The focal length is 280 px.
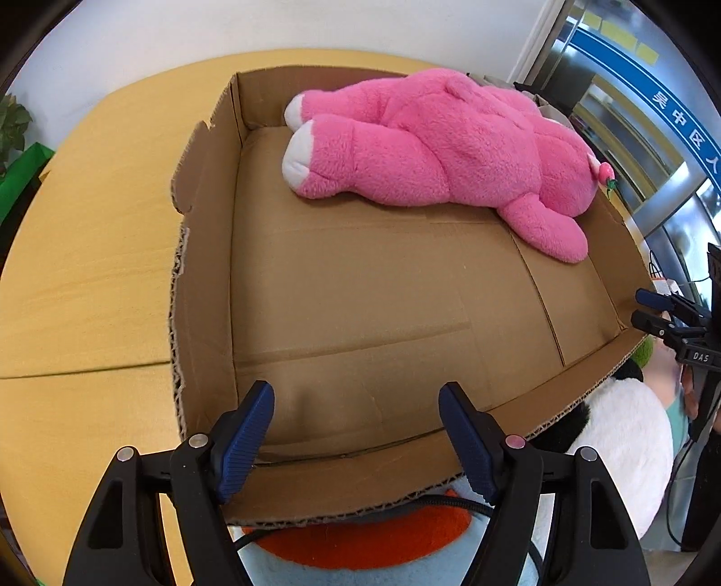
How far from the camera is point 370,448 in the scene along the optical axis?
0.15 meters

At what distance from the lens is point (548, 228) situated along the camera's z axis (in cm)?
23.5

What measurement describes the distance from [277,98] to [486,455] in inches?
13.94

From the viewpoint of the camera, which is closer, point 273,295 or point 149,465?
point 149,465

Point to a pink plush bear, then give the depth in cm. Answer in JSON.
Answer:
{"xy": [433, 140], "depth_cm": 18.3}

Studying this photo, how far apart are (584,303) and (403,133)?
10.72 inches

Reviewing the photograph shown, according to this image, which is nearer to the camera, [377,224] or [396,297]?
[396,297]

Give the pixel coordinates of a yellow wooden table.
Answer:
[90,235]

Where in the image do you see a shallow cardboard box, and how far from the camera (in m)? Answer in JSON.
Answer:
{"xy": [203, 280], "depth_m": 0.137}

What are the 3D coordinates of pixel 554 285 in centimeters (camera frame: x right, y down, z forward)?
(21.5, -2.8, 24.3)

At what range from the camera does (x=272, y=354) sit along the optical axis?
0.557ft

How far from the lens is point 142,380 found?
15.1 cm

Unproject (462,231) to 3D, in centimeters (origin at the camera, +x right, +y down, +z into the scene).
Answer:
(10.0, -7.5, 24.1)

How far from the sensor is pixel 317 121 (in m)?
0.19

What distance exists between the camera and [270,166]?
9.32 inches

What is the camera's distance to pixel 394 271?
0.21 m

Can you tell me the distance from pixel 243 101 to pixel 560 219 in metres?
0.38

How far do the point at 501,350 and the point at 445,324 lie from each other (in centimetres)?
5.4

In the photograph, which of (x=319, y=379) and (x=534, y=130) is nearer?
(x=319, y=379)

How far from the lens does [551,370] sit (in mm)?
200
